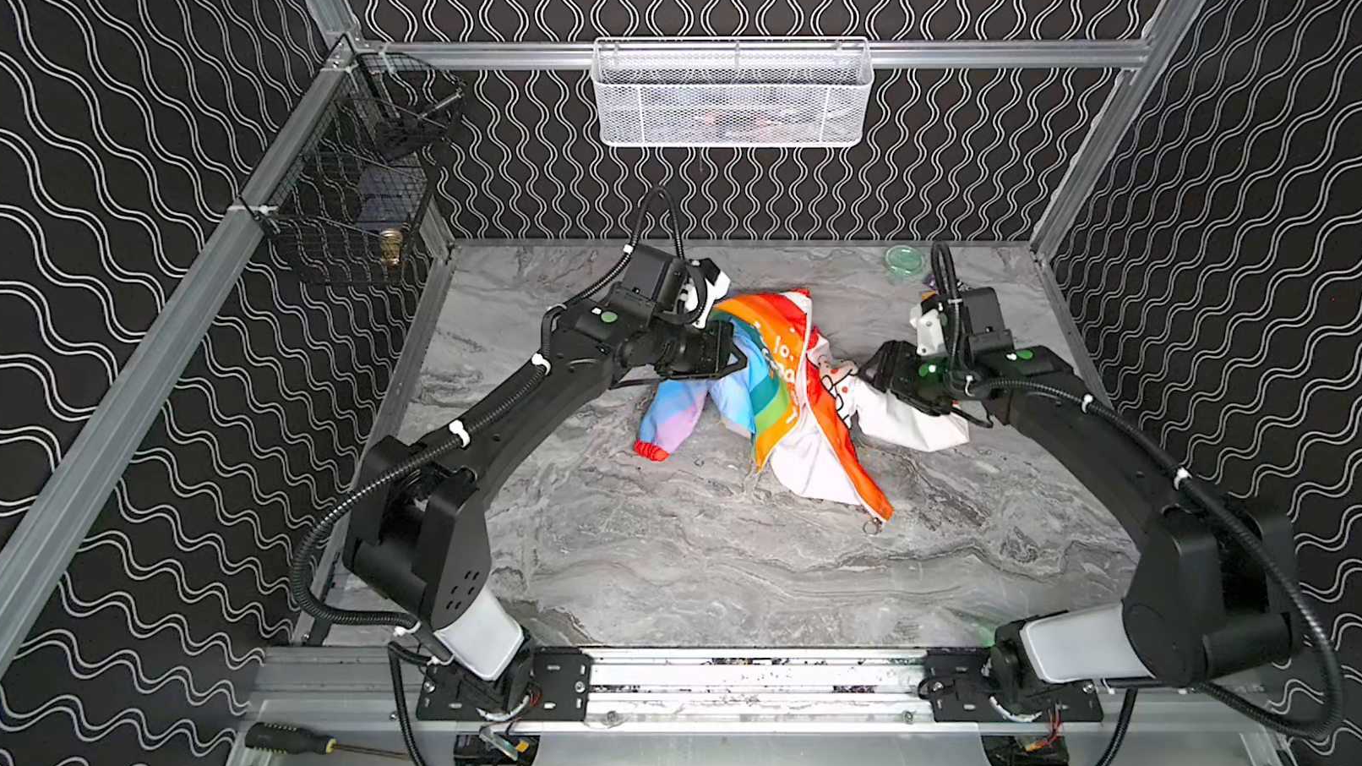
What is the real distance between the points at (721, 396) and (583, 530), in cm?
28.8
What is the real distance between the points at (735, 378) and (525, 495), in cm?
36.8
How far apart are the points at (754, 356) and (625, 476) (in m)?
0.28
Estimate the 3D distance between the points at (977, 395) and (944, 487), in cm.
33.7
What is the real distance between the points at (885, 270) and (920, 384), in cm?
45.6
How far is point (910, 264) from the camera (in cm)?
117.6
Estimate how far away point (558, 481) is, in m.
0.93
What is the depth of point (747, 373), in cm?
81.8
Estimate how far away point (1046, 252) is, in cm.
124.9
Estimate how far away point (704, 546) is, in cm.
86.5
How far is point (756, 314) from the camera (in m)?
0.99
